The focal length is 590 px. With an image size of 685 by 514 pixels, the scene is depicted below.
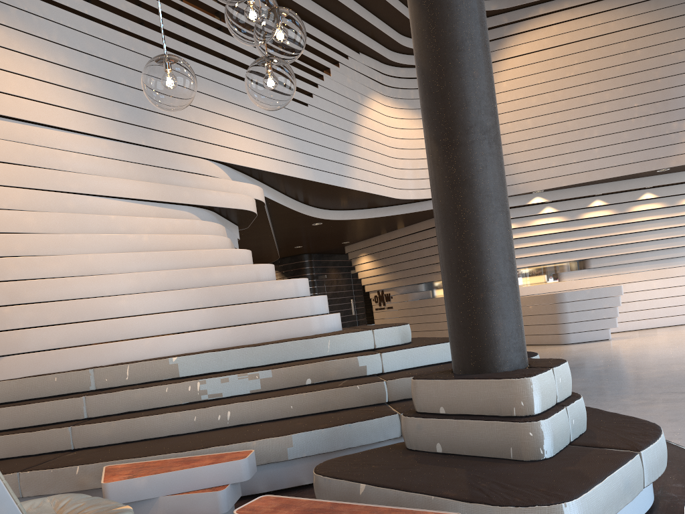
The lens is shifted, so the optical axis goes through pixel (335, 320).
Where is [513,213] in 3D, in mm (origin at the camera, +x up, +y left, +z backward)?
(1945, -3232, -10723)

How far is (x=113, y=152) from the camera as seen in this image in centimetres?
530

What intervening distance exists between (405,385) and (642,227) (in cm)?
839

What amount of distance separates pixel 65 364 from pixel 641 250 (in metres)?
10.1

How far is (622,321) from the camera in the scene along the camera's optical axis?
36.5 ft

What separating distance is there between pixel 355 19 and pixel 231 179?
3922mm

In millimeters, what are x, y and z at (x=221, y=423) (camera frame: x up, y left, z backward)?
(-719, 804, -4139)

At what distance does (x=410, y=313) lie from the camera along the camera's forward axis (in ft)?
44.9

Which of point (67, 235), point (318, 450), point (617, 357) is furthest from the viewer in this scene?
point (617, 357)

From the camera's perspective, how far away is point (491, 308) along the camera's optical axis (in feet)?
9.31

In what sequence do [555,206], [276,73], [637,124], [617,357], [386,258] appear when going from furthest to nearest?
[386,258] > [555,206] > [637,124] > [617,357] > [276,73]

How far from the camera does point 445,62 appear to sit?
112 inches

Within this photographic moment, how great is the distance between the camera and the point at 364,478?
2604 millimetres

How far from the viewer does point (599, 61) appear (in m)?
9.77

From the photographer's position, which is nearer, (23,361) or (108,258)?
(23,361)

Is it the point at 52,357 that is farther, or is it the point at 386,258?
the point at 386,258

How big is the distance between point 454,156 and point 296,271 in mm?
13300

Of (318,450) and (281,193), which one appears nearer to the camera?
(318,450)

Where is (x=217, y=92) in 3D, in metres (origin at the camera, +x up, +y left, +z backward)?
(2.53, 1.31, -6.55)

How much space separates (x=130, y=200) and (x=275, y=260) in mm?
9432

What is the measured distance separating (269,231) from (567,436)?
764 centimetres

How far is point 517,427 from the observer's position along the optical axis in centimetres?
255

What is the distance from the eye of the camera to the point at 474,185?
2828 mm
